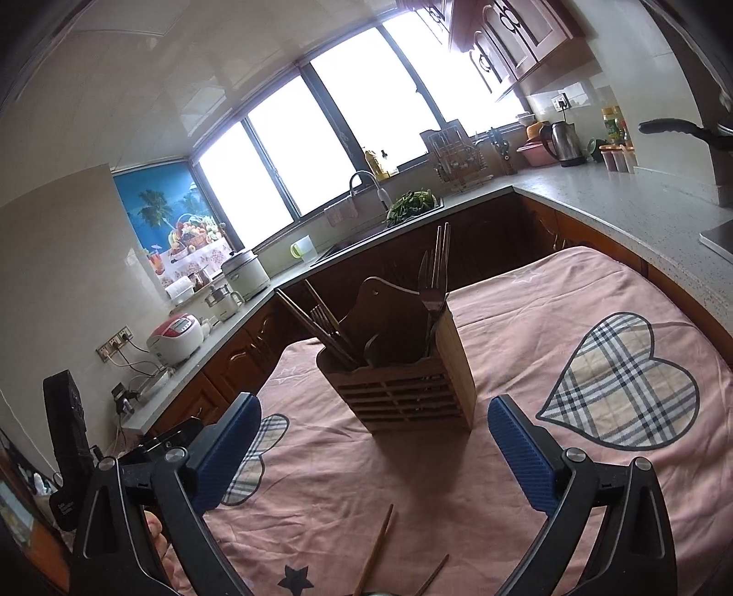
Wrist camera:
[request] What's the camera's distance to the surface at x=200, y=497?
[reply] 5.8 centimetres.
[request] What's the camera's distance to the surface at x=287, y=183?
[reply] 205.3 centimetres.
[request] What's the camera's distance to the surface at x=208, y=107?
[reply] 144.8 centimetres.
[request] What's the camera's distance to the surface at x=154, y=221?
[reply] 157.0 centimetres.
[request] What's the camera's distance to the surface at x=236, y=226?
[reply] 231.5 centimetres.
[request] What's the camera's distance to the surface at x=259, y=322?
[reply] 146.3 centimetres.
